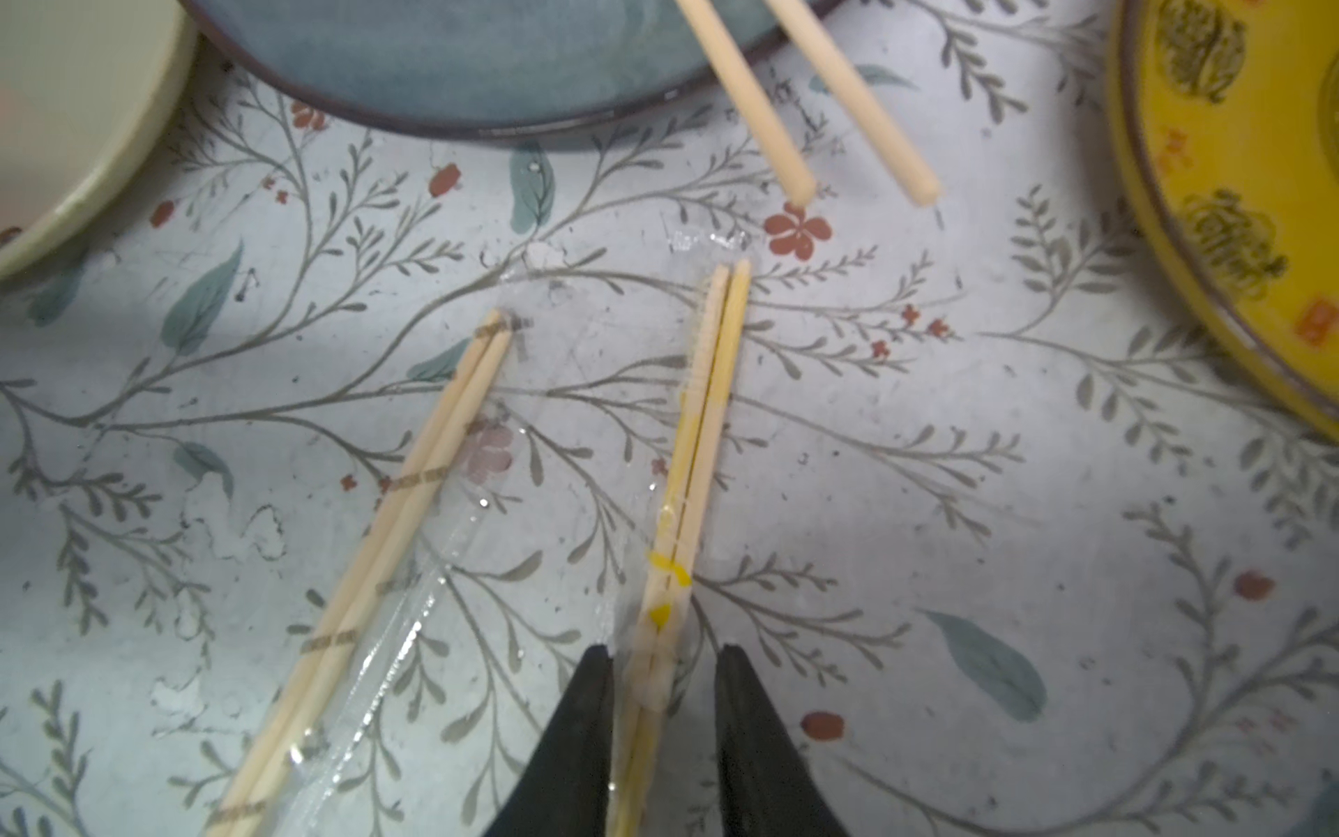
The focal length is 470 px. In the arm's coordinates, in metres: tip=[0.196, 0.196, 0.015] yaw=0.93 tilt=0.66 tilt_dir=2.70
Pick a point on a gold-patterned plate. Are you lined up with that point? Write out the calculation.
Gold-patterned plate: pixel (1211, 106)
Where the gripper would land if lowered vertically: (670, 667)
Error right in the image ≈ 0.117 m
Error up in the image ≈ 0.112 m
Image right, in the arm's axes = (cos(yaw), sin(yaw)) = (cos(0.93), sin(0.93)) = (0.598, 0.802)
Image up, in the arm's axes = (-sin(yaw), cos(yaw)) = (-0.802, 0.598)
Move = error right × image right + error up × image up = 0.117 × (0.598, 0.802) + 0.112 × (-0.802, 0.598) = (-0.020, 0.161) m
Target = tip + move = (0.196, 0.196) + (-0.020, 0.161) = (0.176, 0.357) m
Length of the move = √((-0.020)² + 0.161²) = 0.162 m
Lined up (within 0.02 m)? 0.162 ≥ 0.02, so no
